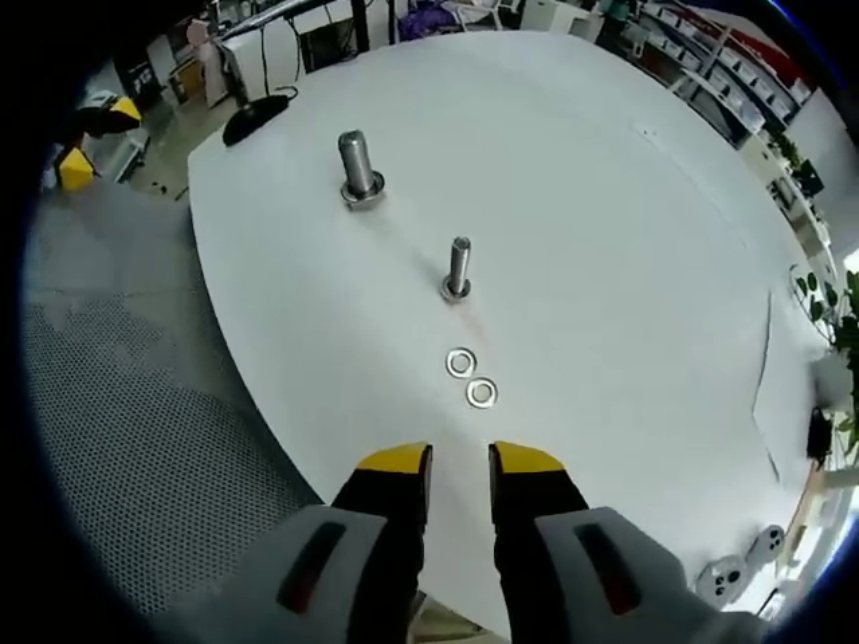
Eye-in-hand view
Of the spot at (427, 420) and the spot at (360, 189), the spot at (360, 189) is higher.
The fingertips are four centimetres off the work surface.
